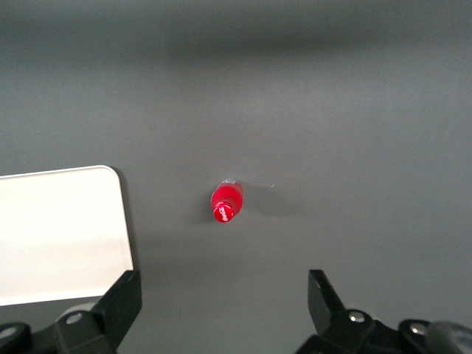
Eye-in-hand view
Prompt: How far forward of the tool tip is the bottle, along the tool axis?
Response: Estimated 275 mm.

